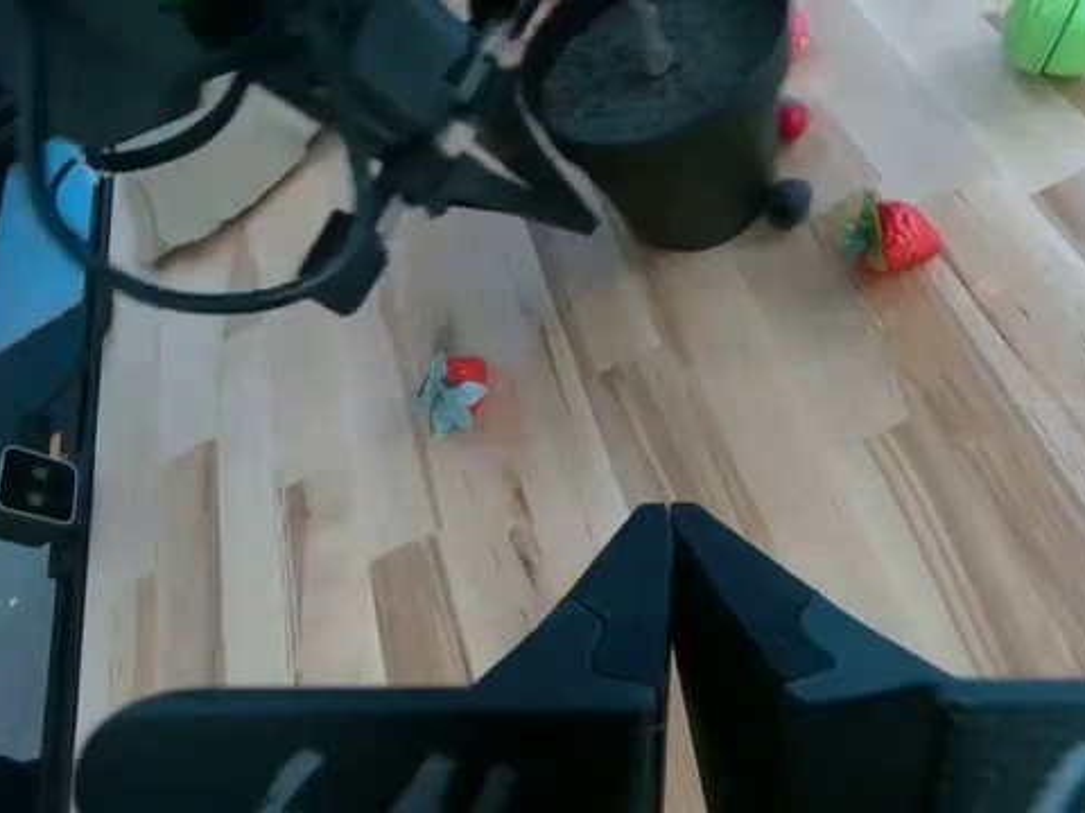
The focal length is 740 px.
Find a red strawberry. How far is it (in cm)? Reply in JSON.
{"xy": [896, 240], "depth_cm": 31.1}
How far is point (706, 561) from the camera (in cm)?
8.5
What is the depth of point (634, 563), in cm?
8.3
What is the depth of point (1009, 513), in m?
0.277
